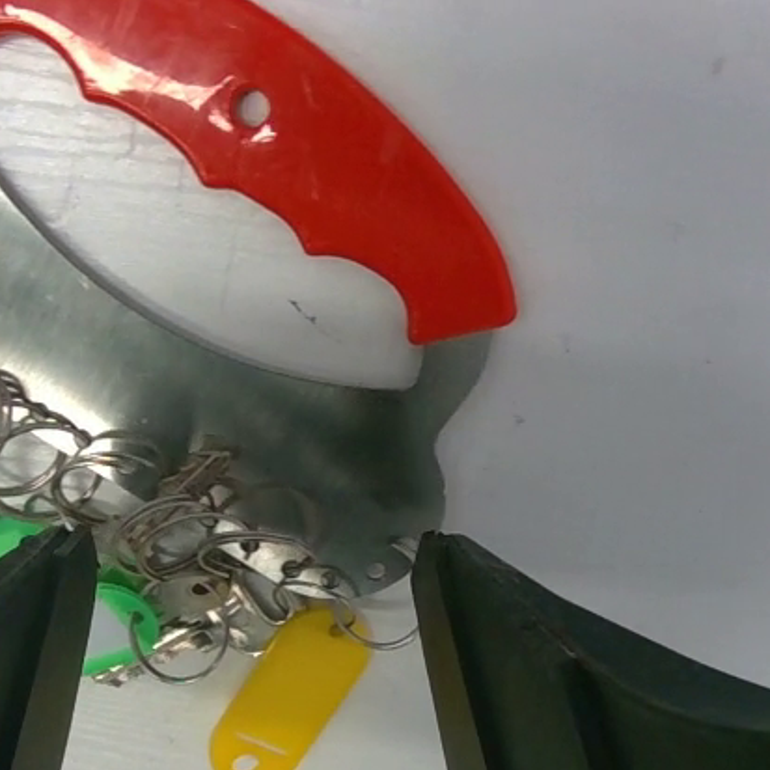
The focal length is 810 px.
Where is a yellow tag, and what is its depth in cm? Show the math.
Location: (304, 677)
Opposite edges: (248, 676), (324, 727)
Apparent size = √((324 - 248)² + (727 - 676)²) = 92 px
Physical size ≈ 2.1 cm
Depth = focal length × physical size / apparent size = 810 × 2.1 / 92 = 18.5 cm
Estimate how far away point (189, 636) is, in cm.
17.9
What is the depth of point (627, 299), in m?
0.150
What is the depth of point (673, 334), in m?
0.151
